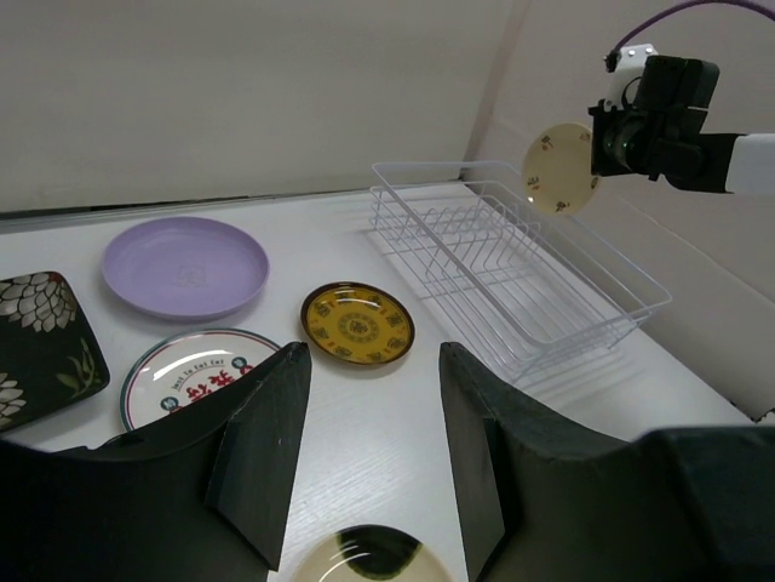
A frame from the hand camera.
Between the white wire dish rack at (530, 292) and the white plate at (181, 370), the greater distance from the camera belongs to the white wire dish rack.
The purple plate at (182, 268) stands 19 millimeters high.
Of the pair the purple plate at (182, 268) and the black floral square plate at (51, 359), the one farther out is the purple plate.
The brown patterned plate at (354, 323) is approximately 148 millimeters in width.
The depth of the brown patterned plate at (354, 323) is 628 millimeters.
